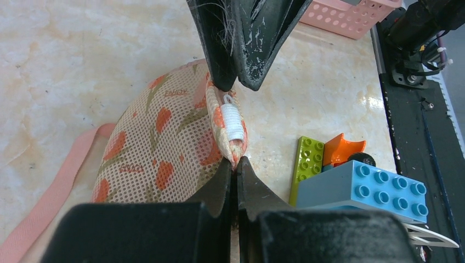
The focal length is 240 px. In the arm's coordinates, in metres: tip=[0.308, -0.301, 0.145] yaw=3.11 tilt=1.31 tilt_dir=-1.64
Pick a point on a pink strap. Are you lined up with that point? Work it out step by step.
Pink strap: at (21, 238)
Going straight down, the gripper lands at: (236, 162)
Offset right in the picture ≈ -0.177 m
Offset up in the picture ≈ -0.045 m
Picture right, in the arm's axes = (cos(yaw), sin(yaw)) = (cos(3.11), sin(3.11)) = (-1.000, 0.032)
Picture up, in the arm's axes = (-sin(yaw), cos(yaw)) = (-0.032, -1.000)
Move = offset right × picture right + offset up × picture up = -0.177 × (-1.000, 0.032) + (-0.045) × (-0.032, -1.000) = (0.178, 0.039) m
New position = tip + move = (0.308, -0.301) + (0.178, 0.039) = (0.486, -0.262) m
Distance to move = √(0.178² + 0.039²) = 0.182 m
Lined up (within 0.02 m)? 0.182 ≥ 0.02, so no
